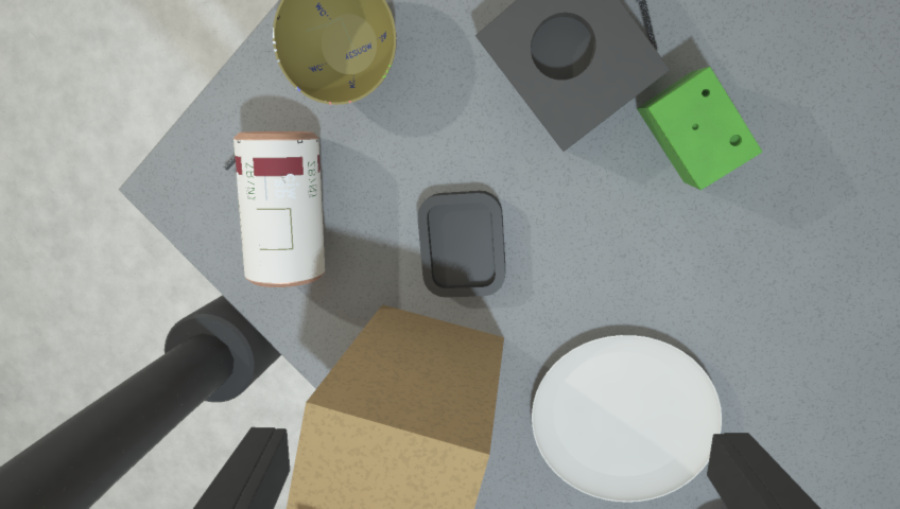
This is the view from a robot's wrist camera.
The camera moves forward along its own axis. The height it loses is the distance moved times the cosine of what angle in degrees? Around 16 degrees
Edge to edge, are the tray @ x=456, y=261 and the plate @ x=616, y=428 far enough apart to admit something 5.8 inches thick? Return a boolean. False
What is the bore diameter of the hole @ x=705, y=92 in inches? Around 0.2 inches
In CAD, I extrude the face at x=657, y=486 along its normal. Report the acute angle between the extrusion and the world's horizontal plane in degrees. Around 60 degrees
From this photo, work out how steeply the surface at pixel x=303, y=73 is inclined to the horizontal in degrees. Around 60 degrees
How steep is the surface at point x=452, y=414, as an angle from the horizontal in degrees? Around 90 degrees
